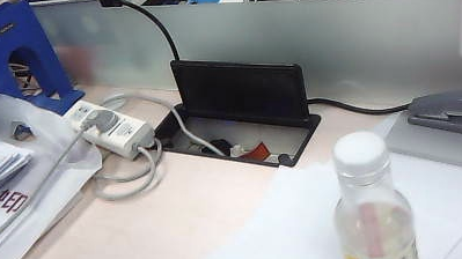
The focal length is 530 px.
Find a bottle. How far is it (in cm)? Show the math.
Location: (373, 221)
Endpoints: (340, 238), (412, 221)
Apparent size = √((412 − 340)² + (238 − 221)²) = 74 px
Physical size ≈ 5.8 cm
Depth = focal length × physical size / apparent size = 530 × 5.8 / 74 = 41.5 cm
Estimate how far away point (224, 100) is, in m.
0.821
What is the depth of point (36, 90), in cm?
104.7
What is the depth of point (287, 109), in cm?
77.2
